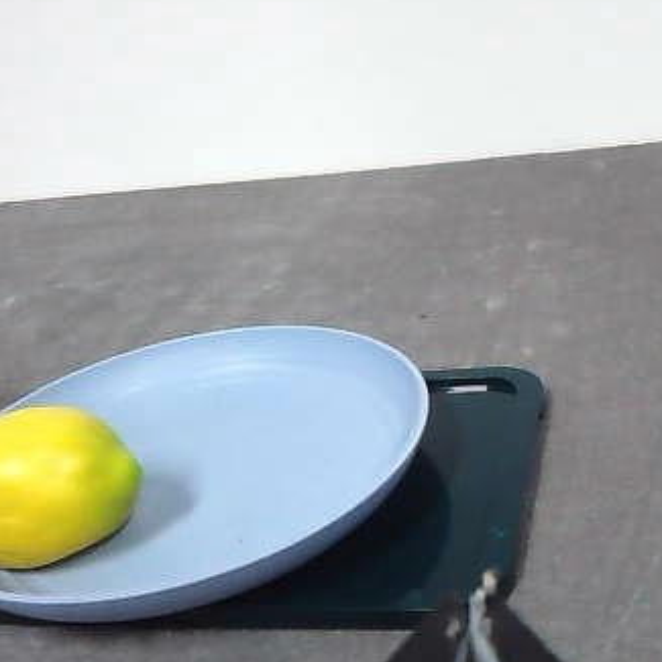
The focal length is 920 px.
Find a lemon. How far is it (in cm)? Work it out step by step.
Pixel: (31, 483)
Opposite edges: (2, 414), (60, 560)
Span in pixels = sqrt((60 - 2)**2 + (560 - 414)**2) = 157 px
Real span ~ 5.7 cm
Distance from the camera = focal length * real span / span in pixels = 920 * 5.7 / 157 = 33.4 cm
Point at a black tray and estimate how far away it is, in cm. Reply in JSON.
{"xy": [451, 522], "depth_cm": 34.1}
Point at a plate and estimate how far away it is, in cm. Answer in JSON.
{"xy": [271, 436], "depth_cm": 40.0}
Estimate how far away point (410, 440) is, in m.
0.344
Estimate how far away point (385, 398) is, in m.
0.398
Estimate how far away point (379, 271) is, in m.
0.576
